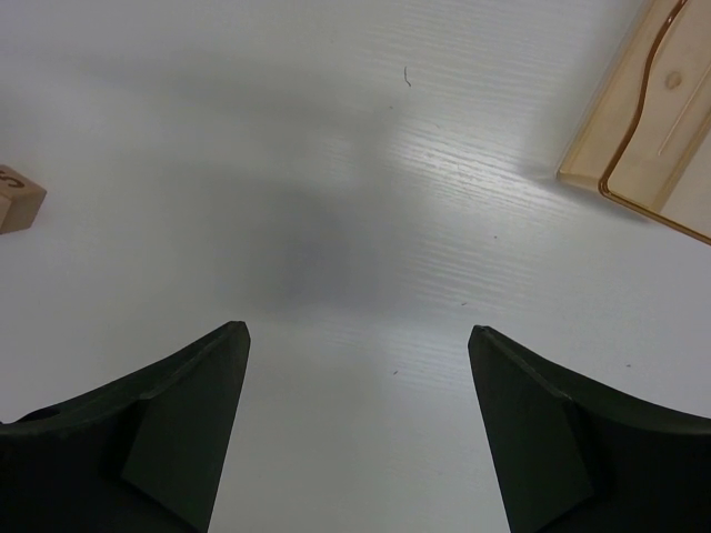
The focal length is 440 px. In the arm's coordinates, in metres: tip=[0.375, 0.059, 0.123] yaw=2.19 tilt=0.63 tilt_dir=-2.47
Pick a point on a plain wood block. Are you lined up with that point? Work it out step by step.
Plain wood block: pixel (20, 194)
Going straight down, the gripper lands at: (366, 256)
Offset right in the image ≈ -0.206 m
Offset up in the image ≈ 0.042 m
Image right, in the arm's axes = (cos(yaw), sin(yaw)) = (cos(2.19), sin(2.19)) = (-0.580, 0.814)
Image up, in the arm's axes = (-sin(yaw), cos(yaw)) = (-0.814, -0.580)
Move = offset right · image right + offset up · image up = -0.206 · (-0.580, 0.814) + 0.042 · (-0.814, -0.580) = (0.085, -0.192) m
Target = tip + move = (0.375, 0.059) + (0.085, -0.192) = (0.460, -0.133) m
Distance to move = √(0.085² + (-0.192)²) = 0.210 m
Lined up (within 0.02 m)? 0.210 ≥ 0.02, so no
